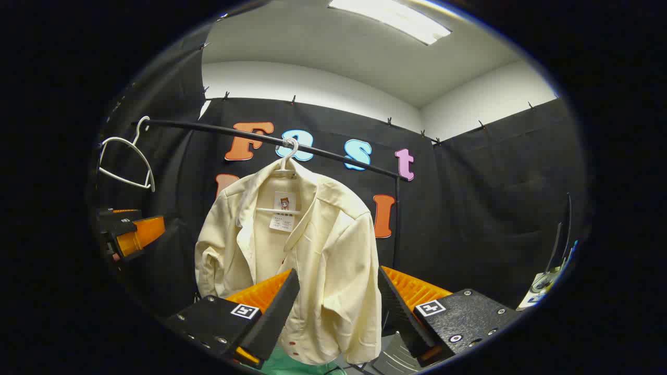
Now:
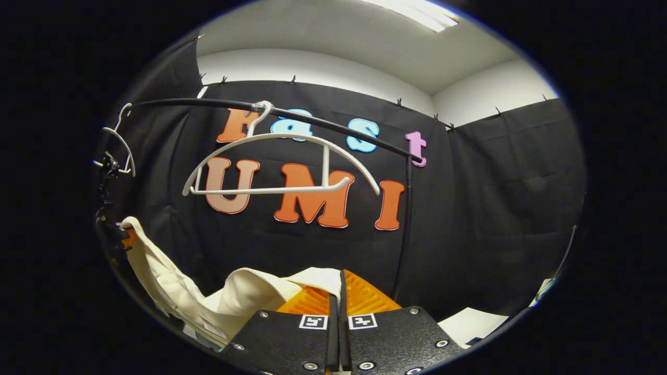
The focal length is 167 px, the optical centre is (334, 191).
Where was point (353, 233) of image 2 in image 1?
hidden
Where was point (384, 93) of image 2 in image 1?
[375, 111]
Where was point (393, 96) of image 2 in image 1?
[383, 113]
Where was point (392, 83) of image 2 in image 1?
[382, 98]
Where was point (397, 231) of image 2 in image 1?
[389, 238]
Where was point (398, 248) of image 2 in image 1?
[391, 252]
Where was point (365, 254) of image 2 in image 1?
hidden
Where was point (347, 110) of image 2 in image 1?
[343, 131]
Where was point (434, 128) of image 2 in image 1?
[421, 144]
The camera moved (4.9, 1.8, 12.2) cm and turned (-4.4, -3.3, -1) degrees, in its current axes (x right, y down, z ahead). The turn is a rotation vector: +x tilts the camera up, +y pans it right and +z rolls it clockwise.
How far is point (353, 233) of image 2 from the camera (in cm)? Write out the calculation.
Same point in image 1: hidden, so can't triangulate
Depth ≈ 84.8 cm
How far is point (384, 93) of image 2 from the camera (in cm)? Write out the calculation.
Same point in image 1: (375, 111)
Lens distortion: too large to triangulate
Depth ≈ 163.6 cm
